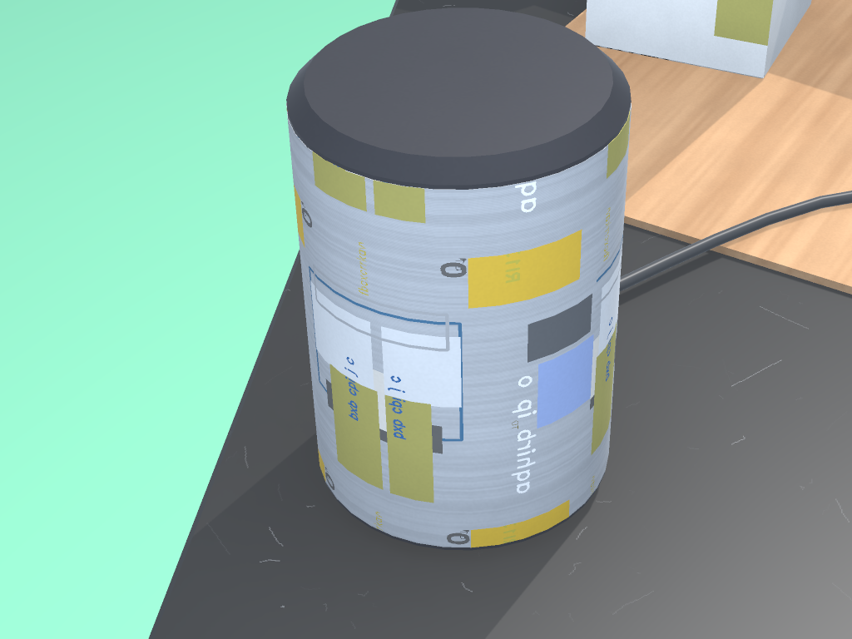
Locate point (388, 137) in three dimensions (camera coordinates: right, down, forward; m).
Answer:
(-0.007, -0.036, 0.304)

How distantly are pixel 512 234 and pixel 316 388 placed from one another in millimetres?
77

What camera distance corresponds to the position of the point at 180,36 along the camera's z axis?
1900 millimetres

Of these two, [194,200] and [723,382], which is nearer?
[723,382]

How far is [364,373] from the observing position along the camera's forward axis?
0.335 metres

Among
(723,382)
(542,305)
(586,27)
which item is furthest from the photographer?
(586,27)

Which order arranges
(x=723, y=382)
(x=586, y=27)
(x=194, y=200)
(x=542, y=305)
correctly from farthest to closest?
1. (x=194, y=200)
2. (x=586, y=27)
3. (x=723, y=382)
4. (x=542, y=305)

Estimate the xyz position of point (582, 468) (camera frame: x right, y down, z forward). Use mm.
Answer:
(37, 35, 360)

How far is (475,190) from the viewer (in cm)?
29.8

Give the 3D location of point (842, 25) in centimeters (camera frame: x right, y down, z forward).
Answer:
(15.7, -11.1, 57.1)

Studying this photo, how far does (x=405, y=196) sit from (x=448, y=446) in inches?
2.59

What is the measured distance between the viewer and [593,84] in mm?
319

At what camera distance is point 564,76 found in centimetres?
32.2

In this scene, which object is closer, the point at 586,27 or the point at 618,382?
the point at 618,382

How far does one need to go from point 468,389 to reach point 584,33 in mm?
276

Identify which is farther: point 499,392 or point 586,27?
point 586,27

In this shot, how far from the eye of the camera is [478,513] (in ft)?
1.154

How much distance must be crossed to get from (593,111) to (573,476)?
0.093 meters

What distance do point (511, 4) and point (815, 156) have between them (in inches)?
6.09

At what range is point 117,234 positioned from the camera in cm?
155.1

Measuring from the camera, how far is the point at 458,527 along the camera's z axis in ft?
1.163

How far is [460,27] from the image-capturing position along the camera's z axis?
0.342m

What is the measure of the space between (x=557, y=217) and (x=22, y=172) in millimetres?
1429
